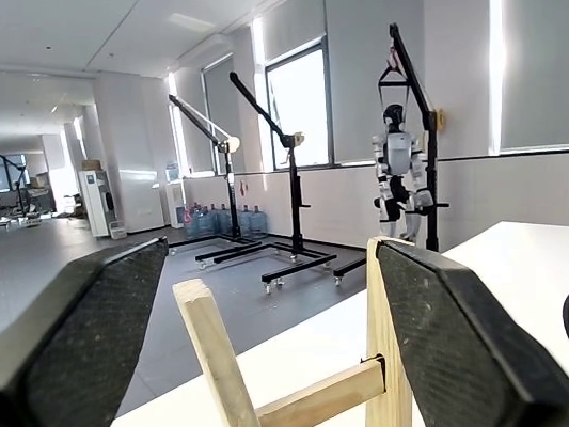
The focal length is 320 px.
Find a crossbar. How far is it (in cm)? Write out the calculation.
Location: (311, 399)
Edge pixels: (316, 384), (332, 417)
Span in pixels = sqrt((332 - 316)^2 + (417 - 384)^2) = 37 px
Physical span: about 2.3 cm
Distance = focal length * physical span / span in pixels = 320 * 2.3 / 37 = 19.9 cm
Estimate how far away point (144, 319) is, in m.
0.09
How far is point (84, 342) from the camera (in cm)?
6.3
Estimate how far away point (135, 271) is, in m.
0.08
